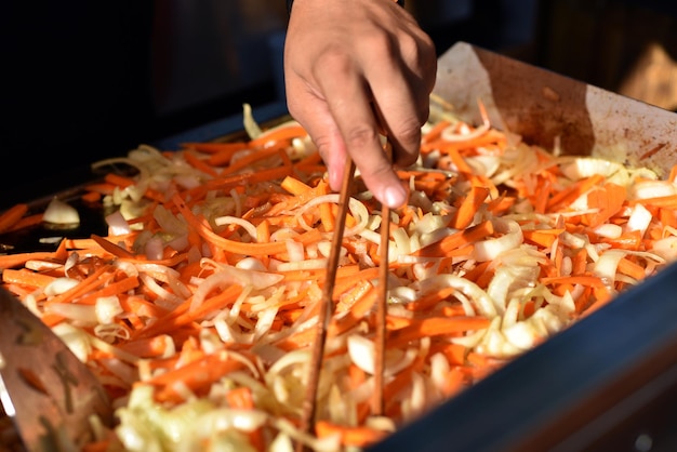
camera range to the wooden chopstick at [381, 301]: 22.0 in
the spot at [505, 234] distance from lens: 26.9 in
the sliced onion at [499, 242] depth from viewpoint: 26.1 in
distance camera to the orange carrot strip at [434, 329]: 23.0 in
closer one (the spot at [172, 308], the spot at [468, 146]): the spot at [172, 308]
